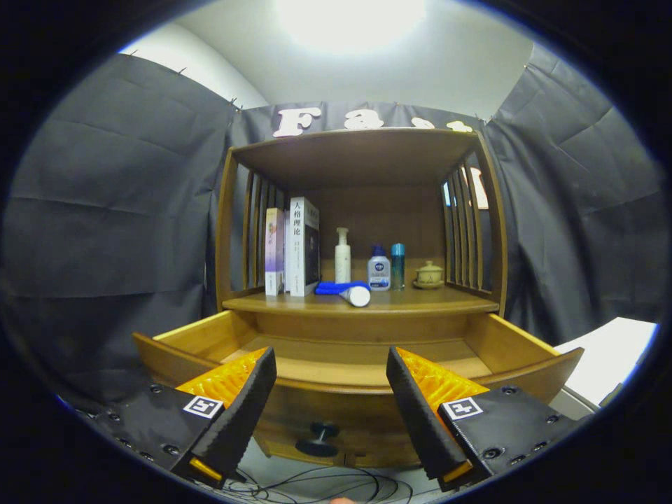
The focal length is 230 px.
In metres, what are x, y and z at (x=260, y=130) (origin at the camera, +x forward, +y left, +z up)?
(1.187, 0.469, 0.874)

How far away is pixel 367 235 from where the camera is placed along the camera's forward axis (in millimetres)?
721

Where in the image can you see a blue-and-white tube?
[342,290]

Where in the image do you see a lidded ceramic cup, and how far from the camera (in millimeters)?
(428,275), 574 millimeters

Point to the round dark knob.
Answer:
(319, 441)

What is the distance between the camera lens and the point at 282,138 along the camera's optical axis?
0.434 m

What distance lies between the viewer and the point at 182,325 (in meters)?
0.774

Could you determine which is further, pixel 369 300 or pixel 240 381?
pixel 369 300

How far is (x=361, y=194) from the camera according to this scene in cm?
73.7

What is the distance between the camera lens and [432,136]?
38.9 cm

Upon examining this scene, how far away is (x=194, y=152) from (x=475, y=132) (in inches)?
49.61

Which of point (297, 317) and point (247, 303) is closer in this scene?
point (247, 303)

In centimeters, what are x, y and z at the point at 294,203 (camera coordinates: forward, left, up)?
(55.7, 10.4, 14.0)

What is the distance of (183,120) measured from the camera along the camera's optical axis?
0.851 m

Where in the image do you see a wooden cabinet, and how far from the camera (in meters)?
[360, 209], 0.733 meters

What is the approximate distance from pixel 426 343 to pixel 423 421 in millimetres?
422

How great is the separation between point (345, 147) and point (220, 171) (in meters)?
0.908

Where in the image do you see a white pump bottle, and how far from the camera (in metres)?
(342, 256), 0.621 metres

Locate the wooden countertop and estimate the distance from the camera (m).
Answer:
[444, 302], 0.394 m

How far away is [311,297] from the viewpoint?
0.522m

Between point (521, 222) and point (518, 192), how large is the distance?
24.0 cm

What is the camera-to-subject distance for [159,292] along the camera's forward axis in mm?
737

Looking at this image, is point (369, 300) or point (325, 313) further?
point (369, 300)
